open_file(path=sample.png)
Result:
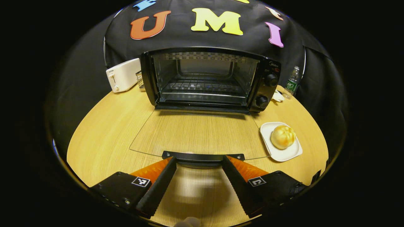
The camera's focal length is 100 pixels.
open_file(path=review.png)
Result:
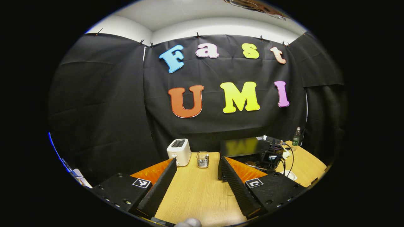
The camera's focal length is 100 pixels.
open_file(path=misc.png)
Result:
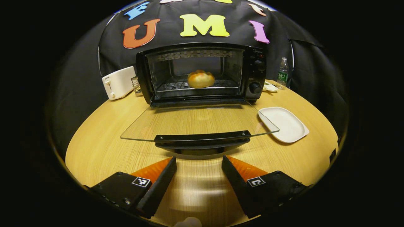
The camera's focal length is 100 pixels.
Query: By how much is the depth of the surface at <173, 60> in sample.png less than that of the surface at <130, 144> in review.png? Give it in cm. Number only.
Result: 29.2
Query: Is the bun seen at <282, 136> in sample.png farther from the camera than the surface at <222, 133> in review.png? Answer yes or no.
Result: no
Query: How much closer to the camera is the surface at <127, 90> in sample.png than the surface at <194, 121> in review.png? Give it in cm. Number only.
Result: 43.0
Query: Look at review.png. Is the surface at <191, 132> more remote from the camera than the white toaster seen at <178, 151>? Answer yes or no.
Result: yes
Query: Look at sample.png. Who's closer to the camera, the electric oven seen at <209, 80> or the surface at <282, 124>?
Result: surface at <282, 124>
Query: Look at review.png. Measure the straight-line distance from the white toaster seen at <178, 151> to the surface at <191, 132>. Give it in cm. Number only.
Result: 27.7
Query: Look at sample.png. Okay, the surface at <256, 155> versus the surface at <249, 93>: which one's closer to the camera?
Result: surface at <256, 155>
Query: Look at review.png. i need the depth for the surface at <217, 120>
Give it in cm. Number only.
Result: 79.4
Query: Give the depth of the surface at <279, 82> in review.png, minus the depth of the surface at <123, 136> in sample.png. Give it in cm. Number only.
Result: 50.8
